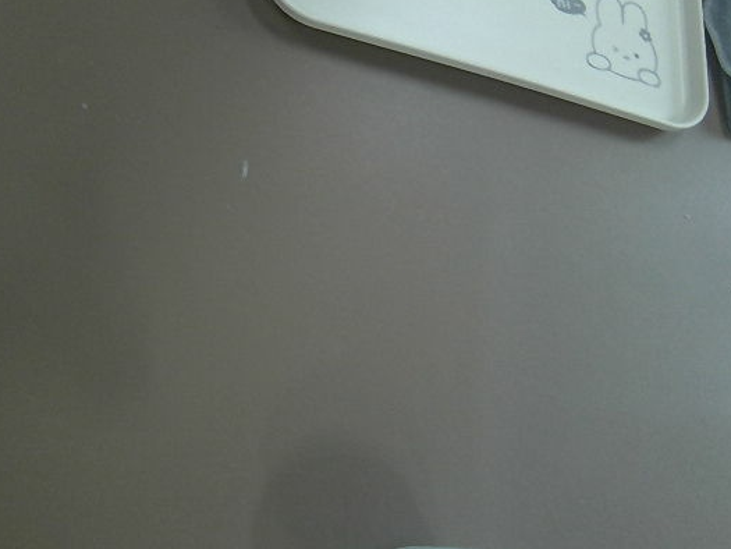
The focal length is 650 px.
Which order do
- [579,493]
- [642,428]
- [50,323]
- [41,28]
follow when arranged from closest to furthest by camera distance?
[50,323]
[41,28]
[579,493]
[642,428]

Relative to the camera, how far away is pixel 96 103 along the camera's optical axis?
11.89 inches

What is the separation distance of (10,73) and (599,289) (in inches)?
13.00

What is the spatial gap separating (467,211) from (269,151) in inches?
4.52

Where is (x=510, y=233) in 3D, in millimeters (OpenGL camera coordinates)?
(82, 23, -370)

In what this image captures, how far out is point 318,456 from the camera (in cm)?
30.2

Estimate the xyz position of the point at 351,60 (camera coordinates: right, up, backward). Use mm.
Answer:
(-8, 119, -359)

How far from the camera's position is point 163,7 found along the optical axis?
326mm

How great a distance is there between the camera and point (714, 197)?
1.431ft

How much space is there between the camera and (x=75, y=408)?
269 mm

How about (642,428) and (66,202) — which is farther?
(642,428)

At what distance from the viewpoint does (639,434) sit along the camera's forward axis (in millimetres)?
370

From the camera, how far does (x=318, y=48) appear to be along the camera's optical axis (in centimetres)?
35.3

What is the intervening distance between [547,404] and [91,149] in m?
0.27

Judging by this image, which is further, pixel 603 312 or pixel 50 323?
pixel 603 312

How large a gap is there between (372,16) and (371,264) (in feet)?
0.48

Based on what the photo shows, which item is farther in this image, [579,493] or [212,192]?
[579,493]

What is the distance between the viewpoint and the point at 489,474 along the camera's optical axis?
1.088 feet

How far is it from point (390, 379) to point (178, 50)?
0.20m

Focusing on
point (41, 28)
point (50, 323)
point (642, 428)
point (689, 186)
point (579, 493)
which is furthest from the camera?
point (689, 186)

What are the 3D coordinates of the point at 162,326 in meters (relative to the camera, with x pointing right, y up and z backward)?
(-0.092, -0.024, -0.290)

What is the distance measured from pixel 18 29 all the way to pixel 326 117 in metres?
0.15

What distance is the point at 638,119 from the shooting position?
41.5 centimetres
